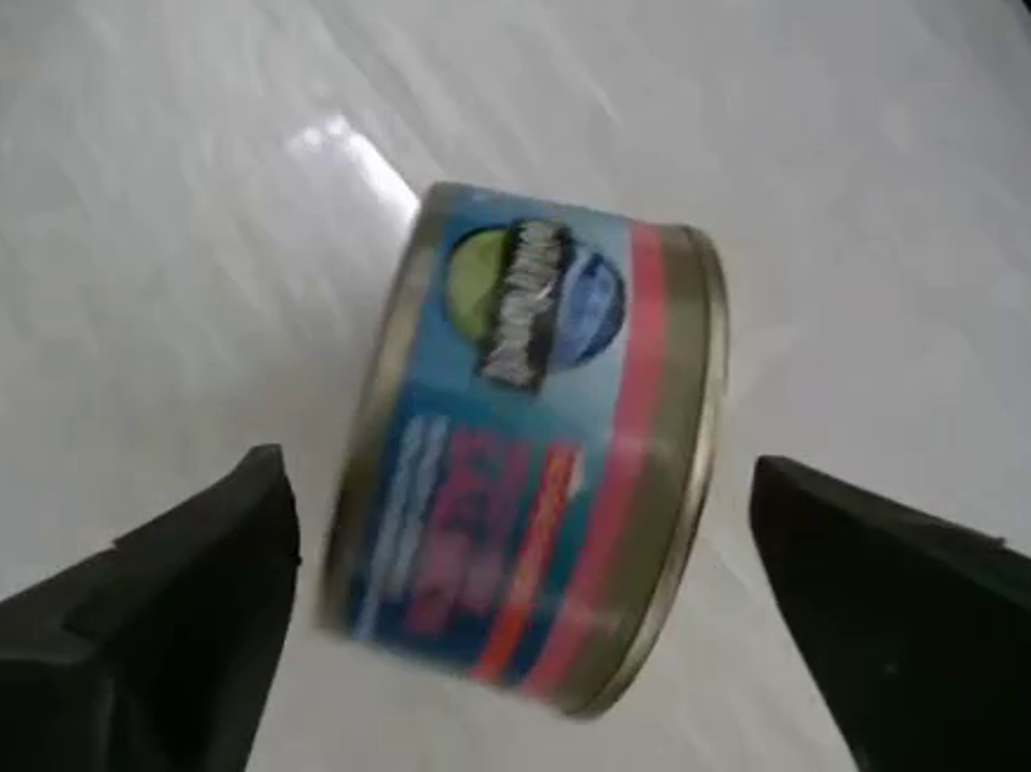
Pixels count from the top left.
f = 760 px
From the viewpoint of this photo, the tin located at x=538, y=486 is 8.8 centimetres away.
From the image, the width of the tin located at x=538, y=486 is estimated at 4.2 centimetres.
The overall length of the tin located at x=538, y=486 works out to 6.3 centimetres.
